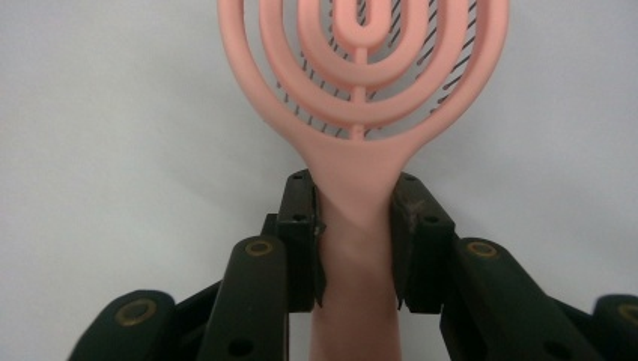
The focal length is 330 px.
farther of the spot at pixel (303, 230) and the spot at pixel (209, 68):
The spot at pixel (209, 68).
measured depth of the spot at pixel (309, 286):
77 mm.
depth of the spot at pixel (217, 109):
141 mm.
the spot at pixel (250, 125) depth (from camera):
141 mm.
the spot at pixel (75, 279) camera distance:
122 mm.
